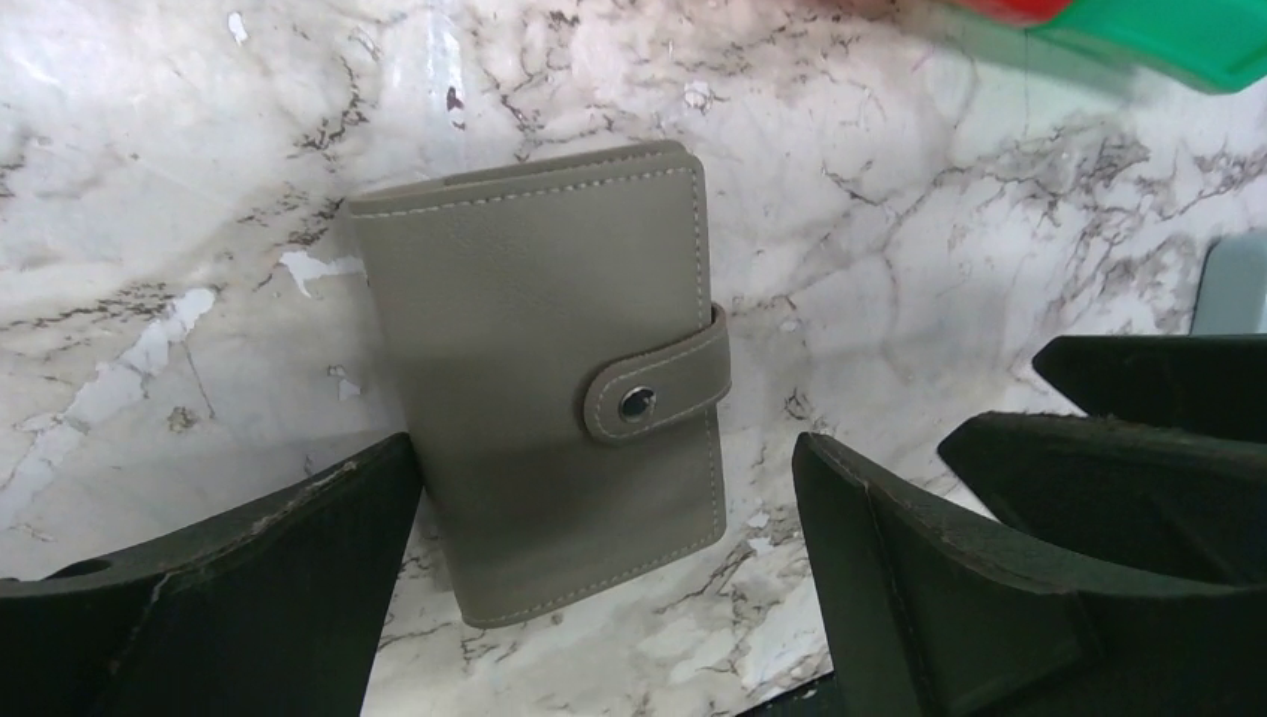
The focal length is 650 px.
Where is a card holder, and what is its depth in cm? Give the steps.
Pixel: (552, 320)
Endpoints: (406, 417), (727, 337)
Apparent size = sqrt((727 - 406)**2 + (417 - 337)**2) = 331 px
Actual size ~ 7.6 cm
Distance from the camera = focal length * actual size / apparent size = 650 * 7.6 / 331 = 14.9 cm
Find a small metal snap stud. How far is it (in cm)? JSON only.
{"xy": [640, 399], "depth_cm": 15.2}
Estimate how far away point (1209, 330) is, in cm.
33.8
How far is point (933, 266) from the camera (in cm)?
22.5
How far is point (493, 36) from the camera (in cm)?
13.6
